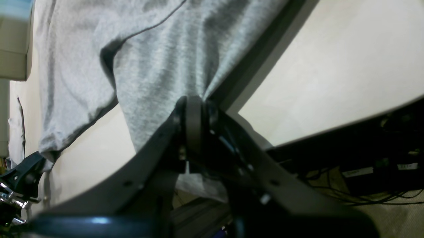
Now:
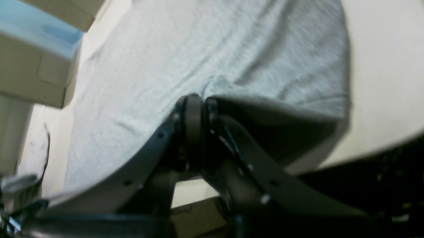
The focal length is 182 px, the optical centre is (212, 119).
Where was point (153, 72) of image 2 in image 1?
[95, 15]
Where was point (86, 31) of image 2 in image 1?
out of view
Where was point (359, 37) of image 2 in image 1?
out of view
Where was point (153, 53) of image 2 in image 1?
out of view
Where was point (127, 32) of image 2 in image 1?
out of view
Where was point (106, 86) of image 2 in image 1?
[56, 45]
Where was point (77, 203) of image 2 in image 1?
on the gripper
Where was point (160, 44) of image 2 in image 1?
out of view
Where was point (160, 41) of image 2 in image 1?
out of view
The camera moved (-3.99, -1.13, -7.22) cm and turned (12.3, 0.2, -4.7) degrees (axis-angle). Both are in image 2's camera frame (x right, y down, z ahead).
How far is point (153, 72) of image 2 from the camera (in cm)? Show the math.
Same point in image 1: (95, 15)
Lens distortion: small
Corrected for the turn = (95, 15) rotated by (-12.3, -0.2, 4.7) degrees = (112, 54)
Disparity in x = 112 - 153 = -41 px
Pixels from centre = 112 - 212 = -100 px
Depth = (focal length × move right - pixels from centre × move ahead) / disparity = (182 × (-3.99) - (-100) × (-7.22)) / (-41) = (-726.18 - 722) / (-41) = -1448.18 / (-41) = 35.3 cm
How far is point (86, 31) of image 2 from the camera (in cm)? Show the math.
Same point in image 1: out of view, so can't triangulate
Estimated depth ≈ 73.8 cm
